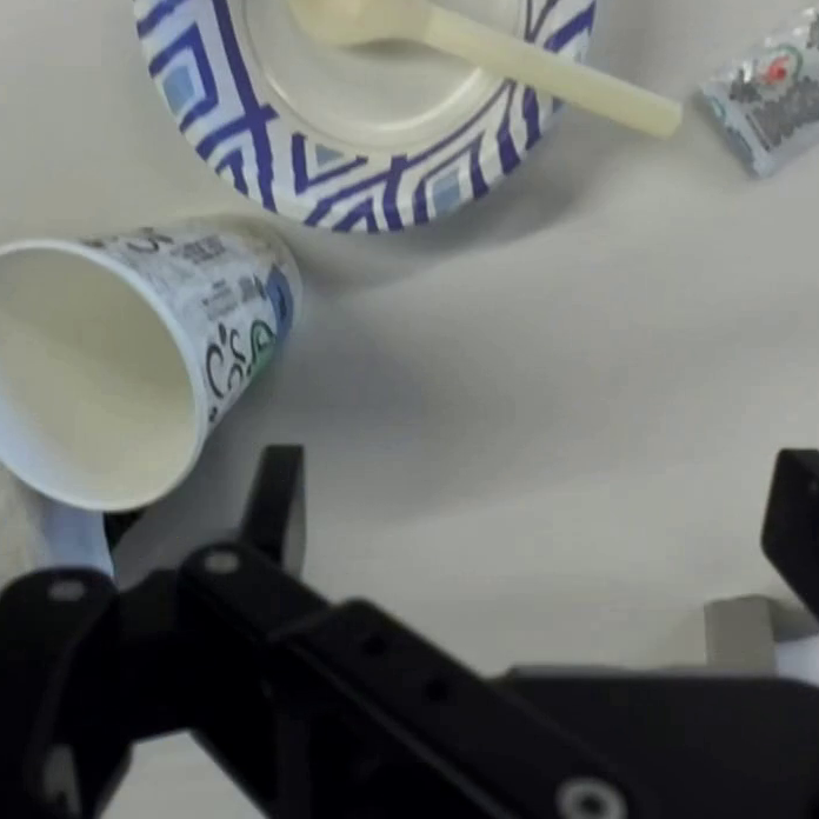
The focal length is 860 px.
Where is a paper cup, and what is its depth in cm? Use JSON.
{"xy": [115, 332], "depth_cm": 30.1}
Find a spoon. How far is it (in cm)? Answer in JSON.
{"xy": [357, 8], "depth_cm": 29.5}
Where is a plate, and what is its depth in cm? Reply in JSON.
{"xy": [367, 134], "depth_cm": 30.5}
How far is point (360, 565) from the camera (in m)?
0.396
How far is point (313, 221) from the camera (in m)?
0.293
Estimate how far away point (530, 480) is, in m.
0.353
